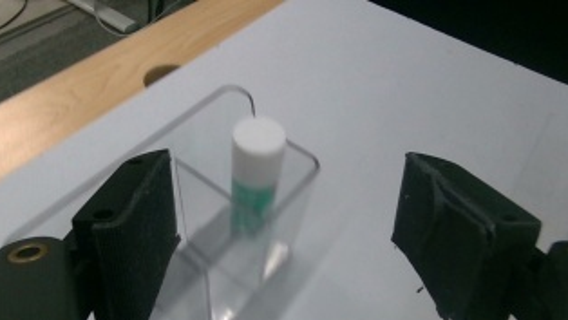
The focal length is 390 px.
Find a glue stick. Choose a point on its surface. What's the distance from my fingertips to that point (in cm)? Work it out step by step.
Where the fingertips would meet: pixel (277, 200), depth ≈ 10.8 cm
Glue stick: pixel (259, 131), depth ≈ 18.9 cm
Forward = object depth − fingertip depth = 18.9 − 10.8 = 8.1 cm
Right of the fingertips ≈ -0.5 cm
Down from the fingertips ≈ -3.7 cm
Total distance = √(forward² + right² + down²) = √(8.1² + (-0.5)² + (-3.7)²) = 8.9 cm
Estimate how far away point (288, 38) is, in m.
0.406
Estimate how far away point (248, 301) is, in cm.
24.0
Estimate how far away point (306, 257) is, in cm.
25.9
